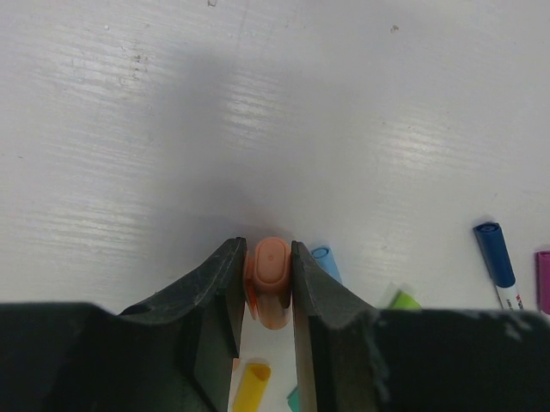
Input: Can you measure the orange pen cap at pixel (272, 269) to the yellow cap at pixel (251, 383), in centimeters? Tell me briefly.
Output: Best guess: 8.0 cm.
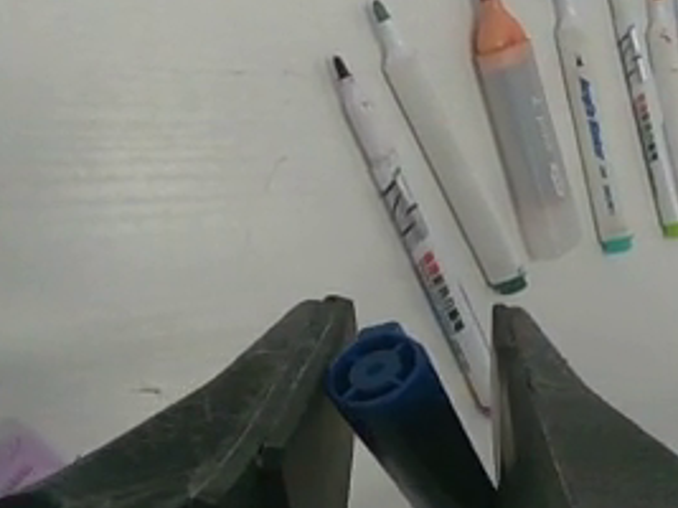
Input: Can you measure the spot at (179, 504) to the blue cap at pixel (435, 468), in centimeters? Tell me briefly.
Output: Best guess: 5.4 cm.
